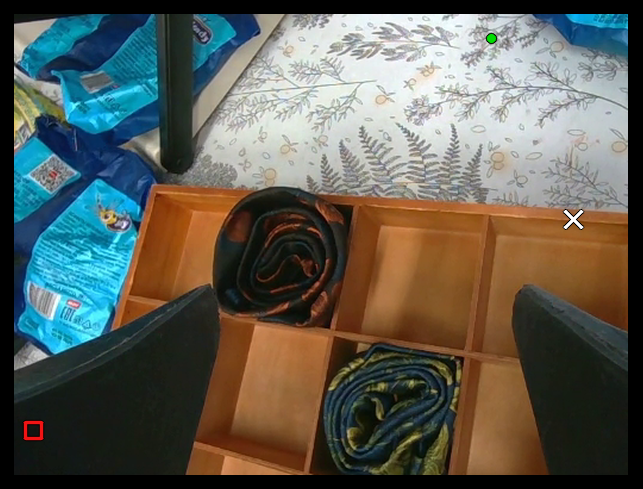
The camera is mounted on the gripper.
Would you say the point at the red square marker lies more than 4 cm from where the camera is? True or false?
true

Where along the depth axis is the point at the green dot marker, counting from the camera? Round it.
38 cm, roughly.

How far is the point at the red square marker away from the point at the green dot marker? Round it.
Looks like 39 cm.

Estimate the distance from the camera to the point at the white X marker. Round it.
About 28 cm from the camera.

